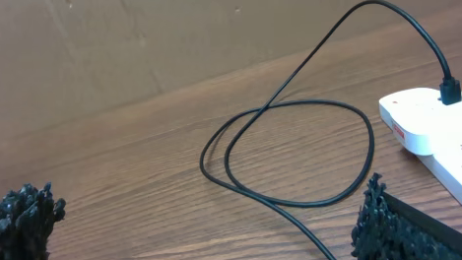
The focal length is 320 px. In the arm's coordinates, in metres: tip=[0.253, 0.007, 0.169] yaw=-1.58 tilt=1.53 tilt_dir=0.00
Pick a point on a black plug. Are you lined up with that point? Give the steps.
Black plug: at (450, 87)
Going straight down, the gripper lands: below the picture
Error right in the picture ≈ 0.178 m
Error up in the picture ≈ 0.172 m
Picture right, in the arm's axes = (cos(yaw), sin(yaw)) = (cos(-1.58), sin(-1.58)) = (-0.009, -1.000)
Picture up, in the arm's axes = (-sin(yaw), cos(yaw)) = (1.000, -0.009)
Move = error right × picture right + error up × picture up = 0.178 × (-0.009, -1.000) + 0.172 × (1.000, -0.009) = (0.170, -0.180) m
Goal = tip + move = (0.253, 0.007) + (0.170, -0.180) = (0.423, -0.173) m
Distance to move = √(0.170² + (-0.180)²) = 0.248 m
Lined up (within 0.02 m)? 0.248 ≥ 0.02, so no
